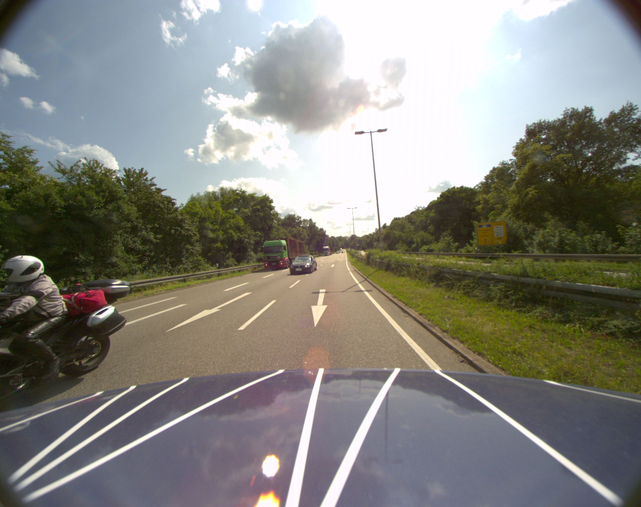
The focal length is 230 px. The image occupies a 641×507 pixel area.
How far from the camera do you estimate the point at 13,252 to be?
9.31 meters

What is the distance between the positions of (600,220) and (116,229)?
42.4 meters

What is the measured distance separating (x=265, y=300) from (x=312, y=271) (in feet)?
32.4

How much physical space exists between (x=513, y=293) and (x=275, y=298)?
715cm

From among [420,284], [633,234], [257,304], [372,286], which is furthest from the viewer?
[633,234]

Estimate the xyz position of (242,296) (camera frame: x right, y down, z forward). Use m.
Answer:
(-3.43, 1.74, 9.78)

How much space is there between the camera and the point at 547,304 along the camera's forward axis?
4058 mm

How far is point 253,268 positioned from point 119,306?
2318 centimetres

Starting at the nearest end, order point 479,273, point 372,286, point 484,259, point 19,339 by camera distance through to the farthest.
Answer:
point 19,339, point 479,273, point 372,286, point 484,259

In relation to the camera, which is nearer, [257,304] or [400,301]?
[400,301]

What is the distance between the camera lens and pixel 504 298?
4997 mm

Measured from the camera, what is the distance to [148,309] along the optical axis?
8.28 metres

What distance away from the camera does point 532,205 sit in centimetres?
2582

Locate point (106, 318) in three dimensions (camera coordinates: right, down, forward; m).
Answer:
(-3.13, 0.91, 3.27)

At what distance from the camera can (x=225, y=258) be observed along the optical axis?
2871cm

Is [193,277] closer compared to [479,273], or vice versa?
[479,273]

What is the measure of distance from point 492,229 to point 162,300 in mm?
26851

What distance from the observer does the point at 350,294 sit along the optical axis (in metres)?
8.83

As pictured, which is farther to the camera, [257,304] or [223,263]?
[223,263]

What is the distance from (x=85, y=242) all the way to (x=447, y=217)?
71.3 meters

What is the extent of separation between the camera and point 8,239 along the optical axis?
8.98m

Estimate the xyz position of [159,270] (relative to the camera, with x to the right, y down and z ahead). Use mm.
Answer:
(-11787, 1076, 16338)

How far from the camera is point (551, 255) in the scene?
57.7ft
